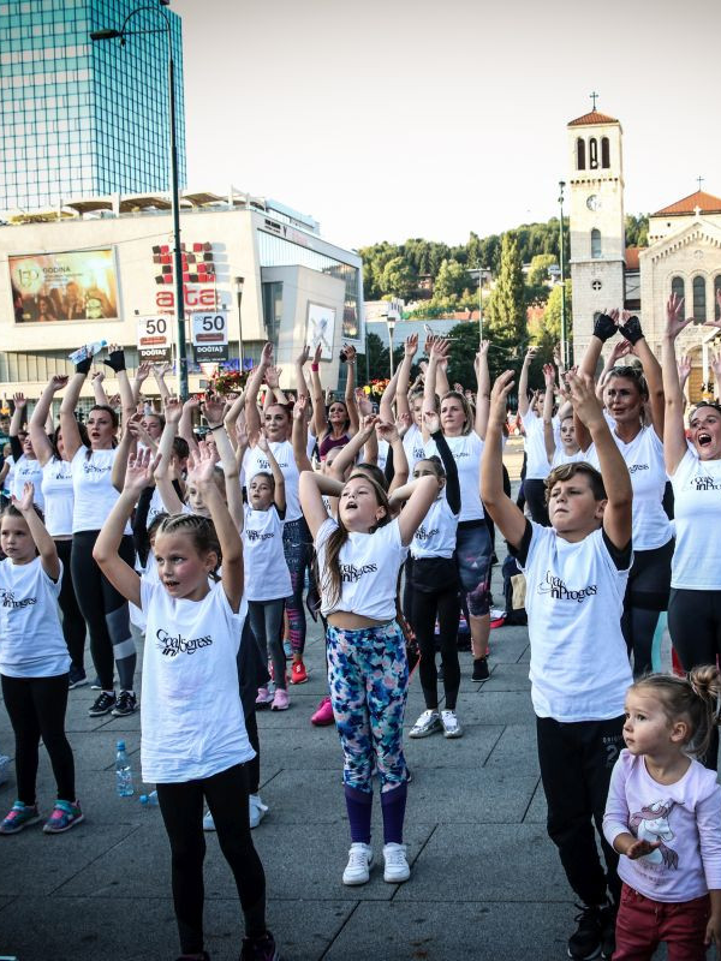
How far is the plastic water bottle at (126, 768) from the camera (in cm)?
597.7
